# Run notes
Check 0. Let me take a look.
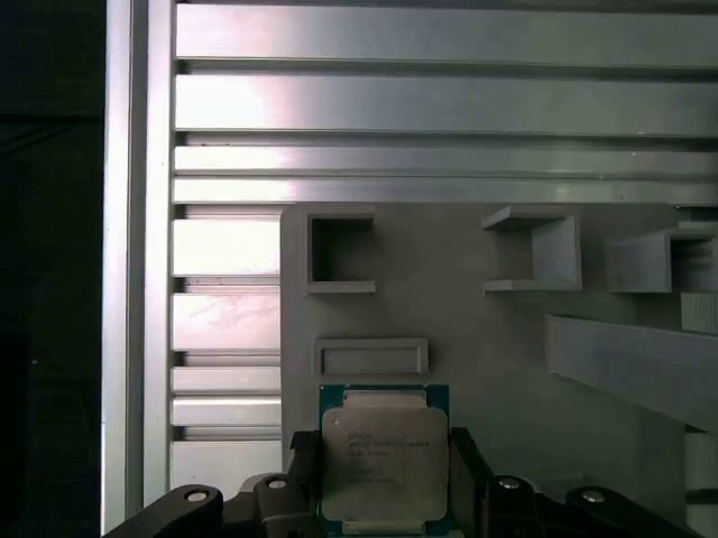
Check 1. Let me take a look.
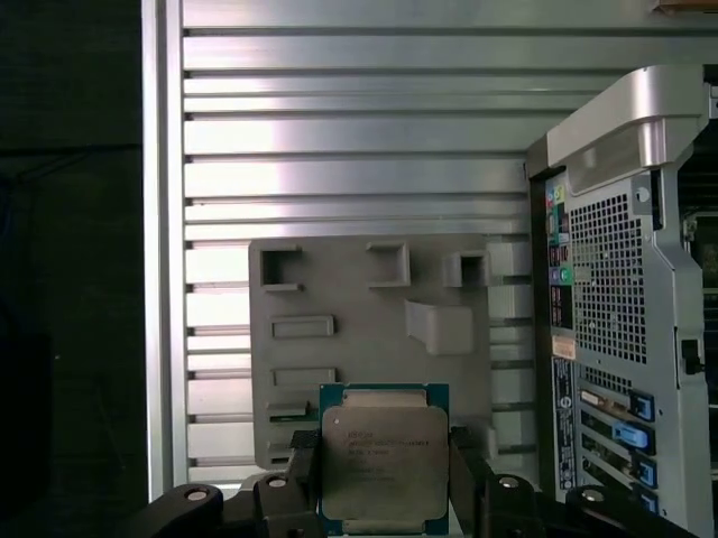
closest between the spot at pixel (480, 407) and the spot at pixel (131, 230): The spot at pixel (480, 407).
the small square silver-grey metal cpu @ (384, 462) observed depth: 14.9 cm.
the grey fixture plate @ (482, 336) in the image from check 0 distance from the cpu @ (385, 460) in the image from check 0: 11.1 cm.
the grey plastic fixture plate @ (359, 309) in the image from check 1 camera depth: 40.7 cm.
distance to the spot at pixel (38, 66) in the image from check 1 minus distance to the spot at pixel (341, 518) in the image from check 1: 108.9 cm.
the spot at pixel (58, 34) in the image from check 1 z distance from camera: 124.3 cm.
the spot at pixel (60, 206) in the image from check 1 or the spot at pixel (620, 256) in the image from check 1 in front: The spot at pixel (620, 256) in the image from check 1.
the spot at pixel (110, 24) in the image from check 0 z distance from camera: 24.1 cm.
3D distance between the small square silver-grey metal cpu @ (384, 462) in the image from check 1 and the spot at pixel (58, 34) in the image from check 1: 157.1 cm.
